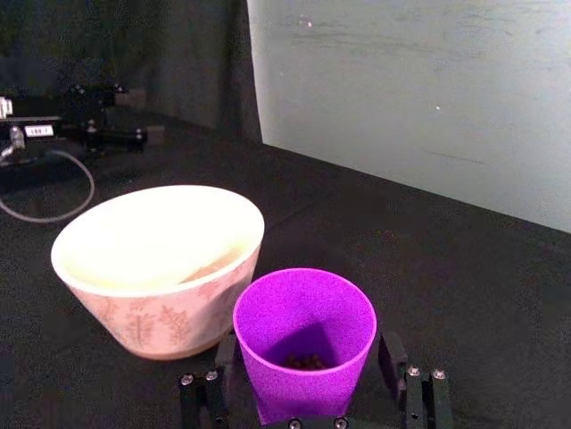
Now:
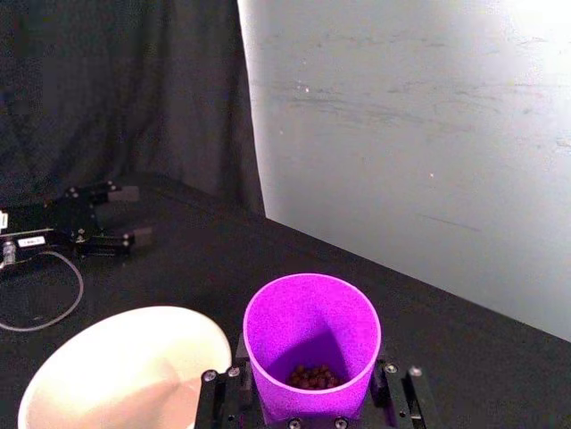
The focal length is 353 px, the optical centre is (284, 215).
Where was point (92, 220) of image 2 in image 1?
[102, 114]
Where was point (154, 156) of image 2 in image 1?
[151, 96]
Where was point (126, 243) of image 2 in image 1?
[139, 136]
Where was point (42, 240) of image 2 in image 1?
[50, 131]
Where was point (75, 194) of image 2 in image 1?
[81, 90]
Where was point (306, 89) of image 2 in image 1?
[309, 24]
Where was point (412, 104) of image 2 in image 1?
[421, 32]
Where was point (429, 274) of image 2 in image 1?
hidden
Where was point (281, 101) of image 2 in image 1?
[282, 39]
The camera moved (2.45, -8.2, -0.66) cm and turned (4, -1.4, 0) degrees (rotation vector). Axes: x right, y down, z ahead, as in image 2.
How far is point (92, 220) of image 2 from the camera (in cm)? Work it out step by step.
Match in image 1: (102, 114)
Lens distortion: small
Corrected for the turn = (102, 114) rotated by (-4, 1.4, 0) degrees = (116, 141)
Disparity in y = 141 − 220 = -79 px
Pixels from centre = 141 − 215 = -74 px
Depth = (focal length × move down − pixels from centre × move ahead) / disparity = (353 × (-8.2) − (-74) × (-0.66)) / (-79) = (-2894.6 − 48.84) / (-79) = -2943.44 / (-79) = 37.3 cm
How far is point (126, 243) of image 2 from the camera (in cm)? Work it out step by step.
Match in image 1: (139, 136)
Lens distortion: small
Corrected for the turn = (139, 136) rotated by (-4, 1.4, 0) degrees = (151, 162)
Disparity in y = 162 − 243 = -81 px
Pixels from centre = 162 − 215 = -53 px
Depth = (focal length × move down − pixels from centre × move ahead) / disparity = (353 × (-8.2) − (-53) × (-0.66)) / (-81) = (-2894.6 − 34.98) / (-81) = -2929.58 / (-81) = 36.2 cm
